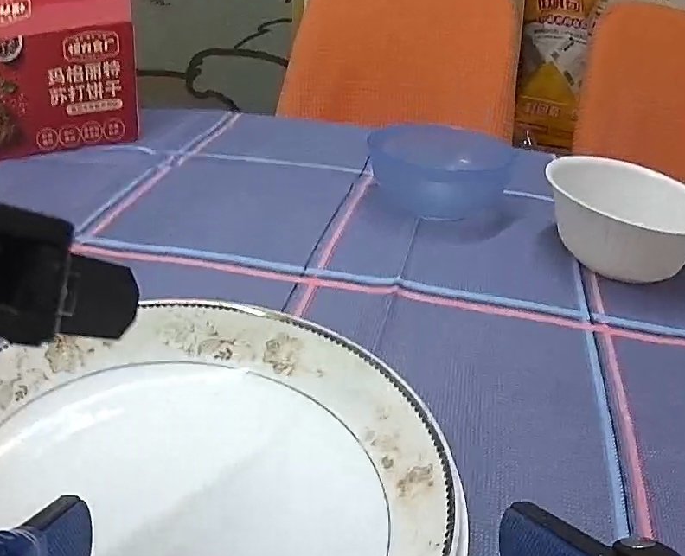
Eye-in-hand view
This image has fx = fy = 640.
In this picture, how far from the camera is pixel (382, 283)?
Around 34.5cm.
How much more remote from the camera is pixel (246, 72) than pixel (671, 160)?
Around 66.2cm.
I want to know how far pixel (231, 96) is from the camera.
Around 160.8cm.
I need to know if pixel (520, 440) is closer than 50cm to the camera.
Yes.
Tell me the distance between the camera and pixel (387, 47).
Around 94.9cm.
Find the distance between pixel (285, 424) and the camera.
Around 22.0cm.
